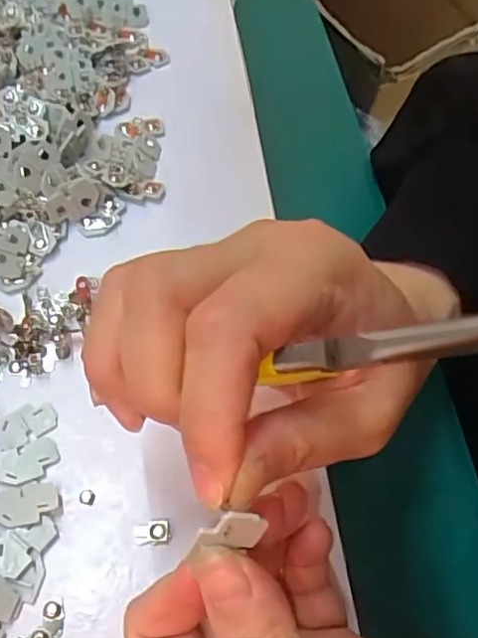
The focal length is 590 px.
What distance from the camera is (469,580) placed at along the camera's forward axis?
23.4cm

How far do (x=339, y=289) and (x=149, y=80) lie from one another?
9.75 inches

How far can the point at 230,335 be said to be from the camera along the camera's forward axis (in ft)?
0.45

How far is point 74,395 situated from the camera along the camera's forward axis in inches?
9.82

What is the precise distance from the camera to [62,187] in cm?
29.0

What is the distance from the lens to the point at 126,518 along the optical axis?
0.22 m

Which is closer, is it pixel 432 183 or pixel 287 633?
pixel 287 633

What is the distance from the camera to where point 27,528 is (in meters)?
0.21

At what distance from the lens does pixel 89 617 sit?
20.1cm

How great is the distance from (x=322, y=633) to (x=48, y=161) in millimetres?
247

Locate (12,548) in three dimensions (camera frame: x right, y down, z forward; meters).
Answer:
(-0.087, 0.088, 0.208)

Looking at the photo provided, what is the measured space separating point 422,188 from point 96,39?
0.21m

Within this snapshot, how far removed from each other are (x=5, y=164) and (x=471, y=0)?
88.9 cm

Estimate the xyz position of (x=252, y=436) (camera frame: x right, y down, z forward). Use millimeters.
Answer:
(3, 30, 145)

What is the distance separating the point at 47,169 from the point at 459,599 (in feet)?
0.89

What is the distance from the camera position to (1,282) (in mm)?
275

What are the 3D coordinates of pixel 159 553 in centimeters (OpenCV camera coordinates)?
(-3.1, 9.1, 21.5)

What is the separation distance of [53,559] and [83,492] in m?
0.03

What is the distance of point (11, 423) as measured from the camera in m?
0.24
